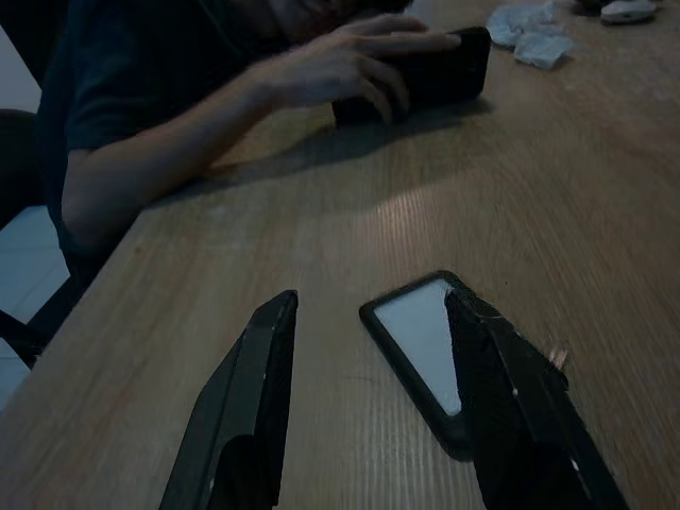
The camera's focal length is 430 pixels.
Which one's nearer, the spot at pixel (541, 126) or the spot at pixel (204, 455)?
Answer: The spot at pixel (204, 455)
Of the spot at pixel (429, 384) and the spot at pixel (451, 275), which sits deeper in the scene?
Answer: The spot at pixel (451, 275)
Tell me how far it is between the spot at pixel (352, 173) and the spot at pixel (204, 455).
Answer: 31.7 centimeters
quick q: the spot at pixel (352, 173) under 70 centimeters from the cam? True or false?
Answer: True
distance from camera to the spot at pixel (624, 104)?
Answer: 37.4 centimeters
